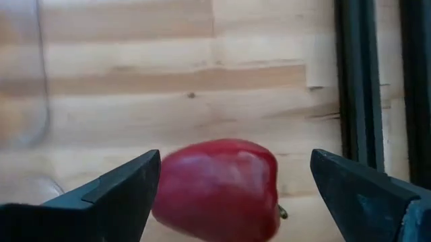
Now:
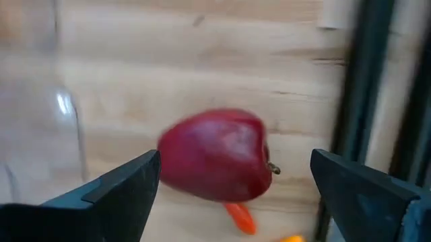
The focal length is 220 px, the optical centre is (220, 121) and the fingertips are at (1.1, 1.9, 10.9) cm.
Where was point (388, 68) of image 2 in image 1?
[382, 115]
